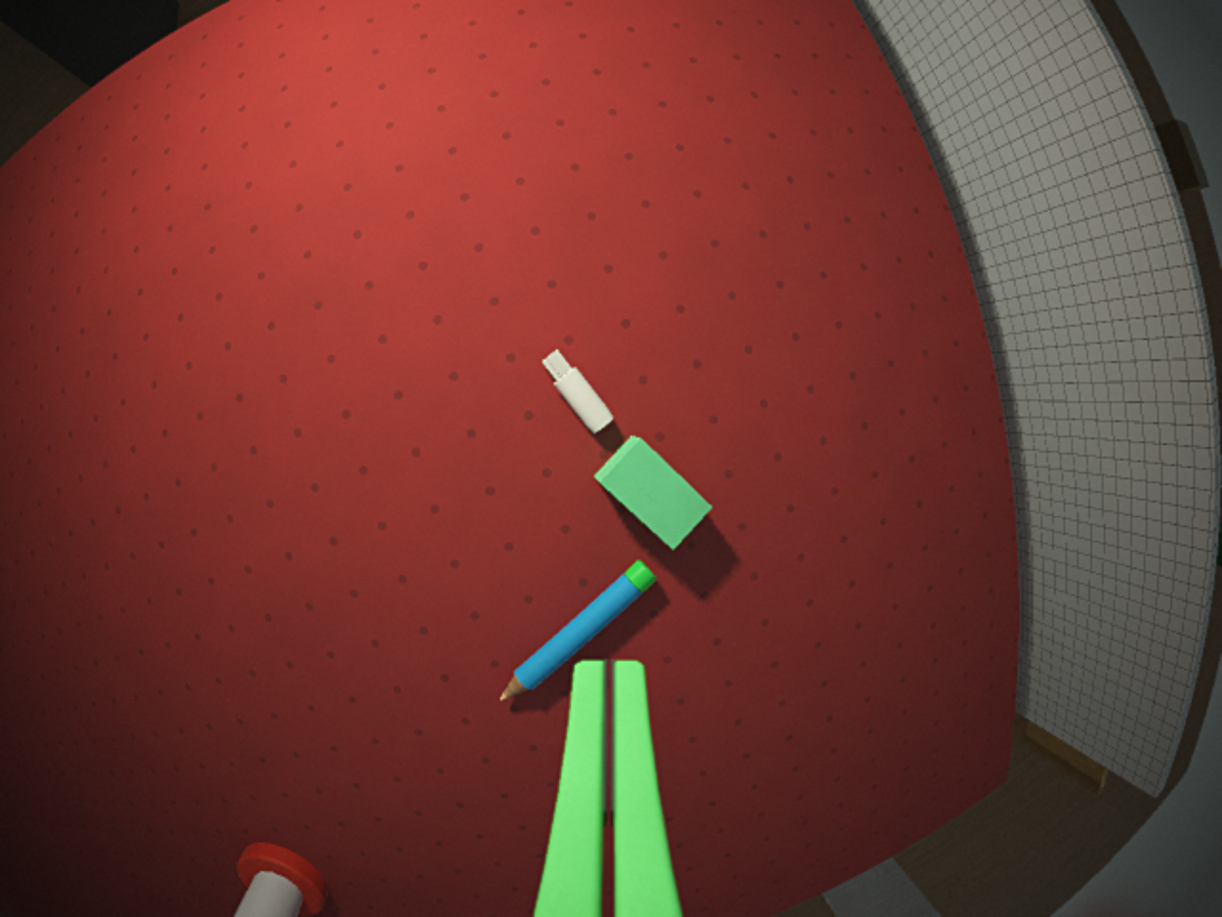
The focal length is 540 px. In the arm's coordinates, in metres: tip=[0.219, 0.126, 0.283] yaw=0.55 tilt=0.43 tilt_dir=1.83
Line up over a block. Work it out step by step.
Block: at (653, 491)
Spot straight below the gripper: (563, 503)
Offset right in the image ~ 0.052 m
Offset up in the image ~ 0.012 m
Image right, in the arm's axes = (cos(yaw), sin(yaw)) = (cos(0.55), sin(0.55)) = (0.853, 0.523)
Image up, in the arm's axes = (-sin(yaw), cos(yaw)) = (-0.523, 0.853)
Move = offset right * image right + offset up * image up = 0.052 * (0.853, 0.523) + 0.012 * (-0.523, 0.853) = (0.038, 0.037) m
New position = tip + move = (0.219, 0.126) + (0.038, 0.037) = (0.257, 0.163) m
Length of the move = sqrt(0.038**2 + 0.037**2) = 0.053 m
Lined up already (within 0.02 m)? 0.053 >= 0.02, so no
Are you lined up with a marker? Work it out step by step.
Marker: at (581, 629)
Spot straight below the gripper: (563, 503)
Offset right in the image ~ 0.010 m
Offset up in the image ~ -0.079 m
Image right, in the arm's axes = (cos(yaw), sin(yaw)) = (cos(0.55), sin(0.55)) = (0.853, 0.523)
Image up, in the arm's axes = (-sin(yaw), cos(yaw)) = (-0.523, 0.853)
Move = offset right * image right + offset up * image up = 0.010 * (0.853, 0.523) + (-0.079) * (-0.523, 0.853) = (0.050, -0.062) m
New position = tip + move = (0.219, 0.126) + (0.050, -0.062) = (0.269, 0.064) m
Length of the move = sqrt(0.050**2 + (-0.062)**2) = 0.080 m
Lined up (within 0.02 m)? 0.080 >= 0.02, so no
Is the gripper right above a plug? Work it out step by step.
Plug: at (577, 392)
Spot straight below the gripper: (563, 503)
Offset right in the image ~ 0.008 m
Offset up in the image ~ 0.069 m
Image right, in the arm's axes = (cos(yaw), sin(yaw)) = (cos(0.55), sin(0.55)) = (0.853, 0.523)
Image up, in the arm's axes = (-sin(yaw), cos(yaw)) = (-0.523, 0.853)
Move = offset right * image right + offset up * image up = 0.008 * (0.853, 0.523) + 0.069 * (-0.523, 0.853) = (-0.029, 0.063) m
New position = tip + move = (0.219, 0.126) + (-0.029, 0.063) = (0.190, 0.189) m
Length of the move = sqrt((-0.029)**2 + 0.063**2) = 0.069 m
Lined up (within 0.02 m)? 0.069 >= 0.02, so no
